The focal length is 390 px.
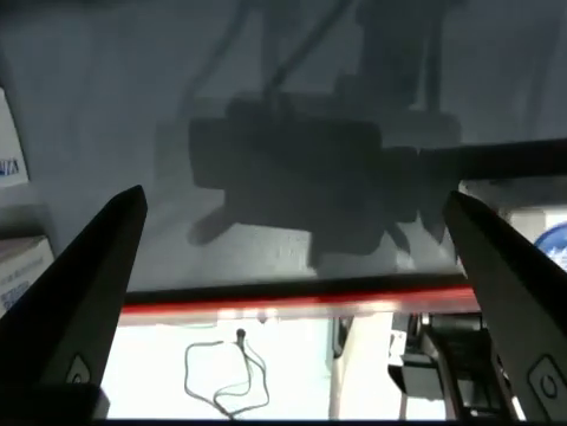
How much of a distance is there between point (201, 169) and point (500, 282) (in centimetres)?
13.0

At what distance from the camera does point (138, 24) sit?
0.163m

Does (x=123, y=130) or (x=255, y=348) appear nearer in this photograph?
(x=123, y=130)

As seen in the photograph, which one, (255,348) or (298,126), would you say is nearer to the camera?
(298,126)

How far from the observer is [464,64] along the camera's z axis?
0.157m

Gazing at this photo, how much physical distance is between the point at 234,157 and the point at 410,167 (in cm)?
7.9

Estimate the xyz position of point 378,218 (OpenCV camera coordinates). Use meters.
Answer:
(0.044, 0.003, 0.180)

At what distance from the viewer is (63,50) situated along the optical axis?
170 millimetres

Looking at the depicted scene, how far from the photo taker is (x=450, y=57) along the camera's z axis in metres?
0.157

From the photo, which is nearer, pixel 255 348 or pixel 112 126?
pixel 112 126

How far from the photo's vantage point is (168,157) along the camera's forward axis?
0.181m

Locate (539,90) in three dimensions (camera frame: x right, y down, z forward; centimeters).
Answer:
(10.3, -4.9, 15.8)

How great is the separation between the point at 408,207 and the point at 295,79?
0.076 meters

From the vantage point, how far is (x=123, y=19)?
0.164 meters

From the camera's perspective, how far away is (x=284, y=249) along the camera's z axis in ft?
0.620

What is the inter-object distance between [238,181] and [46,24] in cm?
11.0

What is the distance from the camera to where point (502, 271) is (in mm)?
97

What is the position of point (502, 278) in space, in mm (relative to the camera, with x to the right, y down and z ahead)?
(55, 16, 97)

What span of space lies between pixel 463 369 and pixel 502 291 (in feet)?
2.856

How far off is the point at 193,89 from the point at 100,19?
0.163 ft

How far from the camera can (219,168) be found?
0.180 metres
